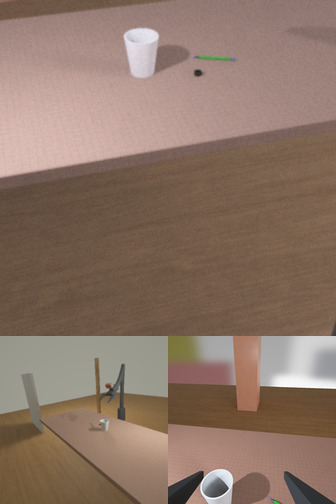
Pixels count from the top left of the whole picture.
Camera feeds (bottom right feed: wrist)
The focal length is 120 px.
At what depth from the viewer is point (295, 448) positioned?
0.472m

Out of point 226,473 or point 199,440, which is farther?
point 199,440

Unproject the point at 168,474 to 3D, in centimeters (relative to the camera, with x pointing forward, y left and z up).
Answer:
(36.9, 26.4, -17.3)

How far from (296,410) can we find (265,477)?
7.770 ft

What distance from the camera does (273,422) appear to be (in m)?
2.020

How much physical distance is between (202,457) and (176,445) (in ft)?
0.492

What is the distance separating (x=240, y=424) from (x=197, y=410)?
1.127 metres

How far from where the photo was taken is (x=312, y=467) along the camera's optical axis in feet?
1.289

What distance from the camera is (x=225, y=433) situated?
1.860 feet

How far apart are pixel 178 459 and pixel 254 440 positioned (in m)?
0.299

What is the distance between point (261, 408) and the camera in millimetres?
2552

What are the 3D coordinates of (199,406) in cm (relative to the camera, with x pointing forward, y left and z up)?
(266.1, 120.7, 29.9)

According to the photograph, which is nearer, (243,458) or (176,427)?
(243,458)

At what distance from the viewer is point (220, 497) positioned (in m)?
0.231

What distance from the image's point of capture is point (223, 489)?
31.0 centimetres

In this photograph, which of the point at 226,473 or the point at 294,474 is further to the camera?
the point at 294,474

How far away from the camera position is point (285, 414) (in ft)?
7.587
